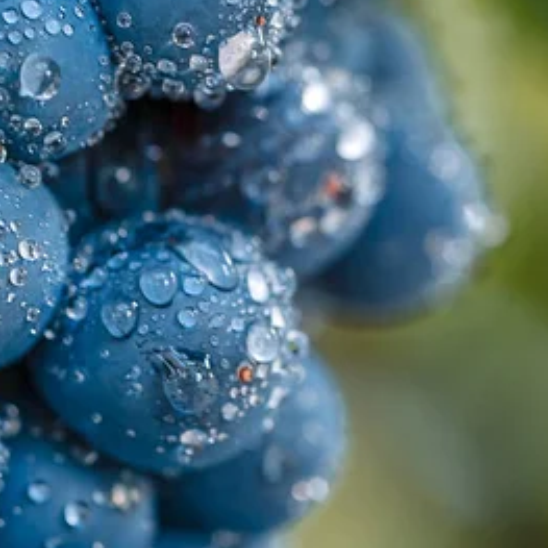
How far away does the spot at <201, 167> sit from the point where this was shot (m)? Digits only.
0.124

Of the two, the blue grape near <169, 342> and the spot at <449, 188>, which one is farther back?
spot at <449, 188>

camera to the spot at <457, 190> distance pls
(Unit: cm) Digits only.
14.3

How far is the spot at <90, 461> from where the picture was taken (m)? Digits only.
0.120

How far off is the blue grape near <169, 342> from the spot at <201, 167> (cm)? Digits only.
1.4

